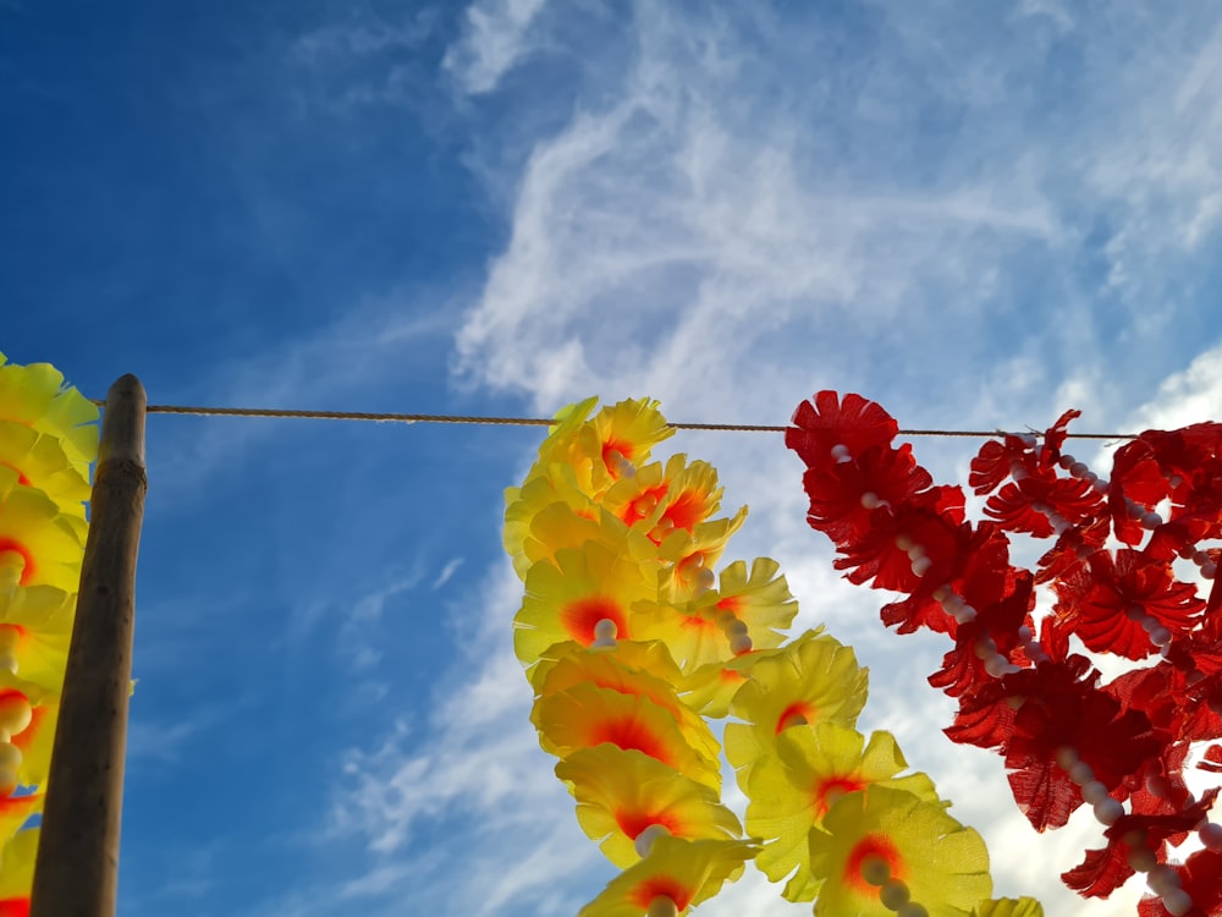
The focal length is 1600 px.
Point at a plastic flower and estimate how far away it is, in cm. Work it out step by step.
Position in the image: (815, 791)
Edge pixels: (757, 857), (889, 732)
Apparent span = √((889 − 757)² + (857 − 732)²) = 182 px
Actual span ≈ 7.2 cm
Depth = focal length × actual span ÷ apparent span = 1600 × 7.2 ÷ 182 = 63.3 cm
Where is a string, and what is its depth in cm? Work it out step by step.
Position in the image: (540, 421)
Edge pixels: (93, 399), (1134, 435)
Apparent span = √((1134 − 93)² + (435 − 399)²) = 1042 px
Actual span ≈ 56.7 cm
Depth = focal length × actual span ÷ apparent span = 1600 × 56.7 ÷ 1042 = 87.1 cm
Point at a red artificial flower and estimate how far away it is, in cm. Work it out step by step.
Position in the image: (1126, 602)
Edge pixels: (1057, 602), (1204, 603)
Apparent span = √((1204 − 1057)² + (603 − 602)²) = 147 px
Actual span ≈ 7.5 cm
Depth = focal length × actual span ÷ apparent span = 1600 × 7.5 ÷ 147 = 81.6 cm
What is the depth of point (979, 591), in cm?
76.5
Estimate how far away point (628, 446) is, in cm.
85.5
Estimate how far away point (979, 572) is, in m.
0.770
